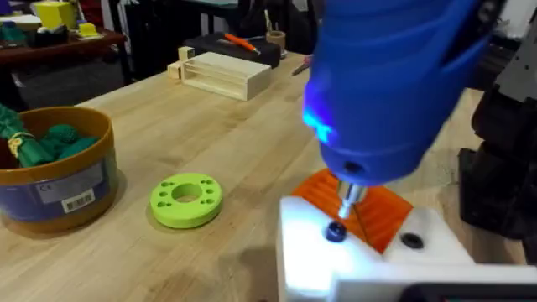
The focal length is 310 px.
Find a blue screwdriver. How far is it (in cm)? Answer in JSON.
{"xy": [394, 75], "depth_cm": 9.5}
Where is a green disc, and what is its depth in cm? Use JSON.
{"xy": [185, 200], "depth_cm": 39.9}
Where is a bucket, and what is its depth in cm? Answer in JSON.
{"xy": [58, 181], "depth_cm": 30.4}
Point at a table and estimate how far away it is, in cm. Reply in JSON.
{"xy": [210, 126], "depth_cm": 57.2}
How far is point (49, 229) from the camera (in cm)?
33.3
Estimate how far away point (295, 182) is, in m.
0.45
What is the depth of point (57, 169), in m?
0.30
